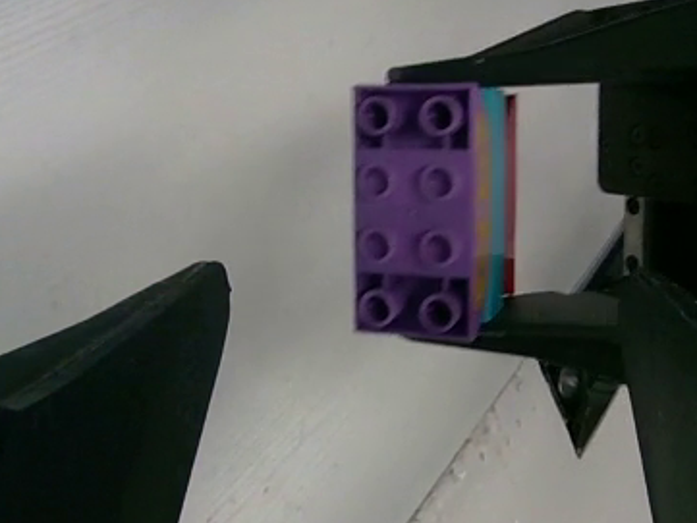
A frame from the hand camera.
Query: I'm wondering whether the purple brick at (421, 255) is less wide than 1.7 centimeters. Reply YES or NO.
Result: NO
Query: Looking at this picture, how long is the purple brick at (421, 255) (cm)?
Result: 6.1
